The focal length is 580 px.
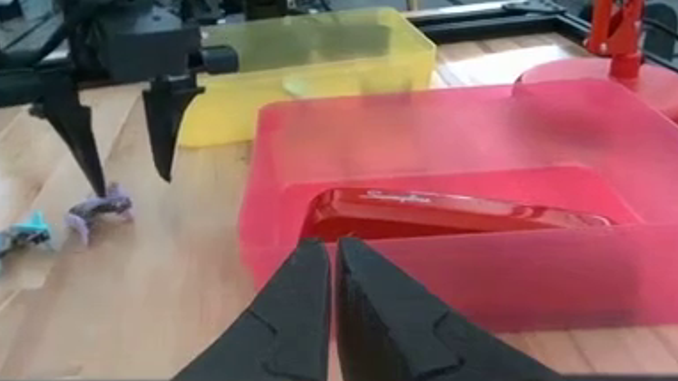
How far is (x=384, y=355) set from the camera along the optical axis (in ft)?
0.240

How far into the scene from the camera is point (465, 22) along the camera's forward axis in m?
0.761

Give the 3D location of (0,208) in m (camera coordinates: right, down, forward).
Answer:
(-0.278, 0.015, 0.446)

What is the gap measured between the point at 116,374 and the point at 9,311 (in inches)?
3.91

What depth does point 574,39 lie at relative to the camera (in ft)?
2.354

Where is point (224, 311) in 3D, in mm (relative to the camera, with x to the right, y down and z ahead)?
(-68, 71, 337)

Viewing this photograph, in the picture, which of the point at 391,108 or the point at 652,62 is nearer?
the point at 391,108

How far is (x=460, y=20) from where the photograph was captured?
2.551ft

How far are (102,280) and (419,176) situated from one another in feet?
0.808

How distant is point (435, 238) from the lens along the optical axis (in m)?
0.276

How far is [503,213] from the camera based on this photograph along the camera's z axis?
31.6 centimetres

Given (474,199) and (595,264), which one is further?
(474,199)

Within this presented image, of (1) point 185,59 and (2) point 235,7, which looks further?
(2) point 235,7

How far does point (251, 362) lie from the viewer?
0.061 meters

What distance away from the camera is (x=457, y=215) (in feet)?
1.031

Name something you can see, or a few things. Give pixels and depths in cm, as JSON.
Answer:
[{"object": "small purple staple remover", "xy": [98, 211], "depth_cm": 41.3}, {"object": "teal staple remover", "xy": [13, 240], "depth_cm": 38.4}]

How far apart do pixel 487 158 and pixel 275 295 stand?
0.396 metres

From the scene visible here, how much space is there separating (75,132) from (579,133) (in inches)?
14.22
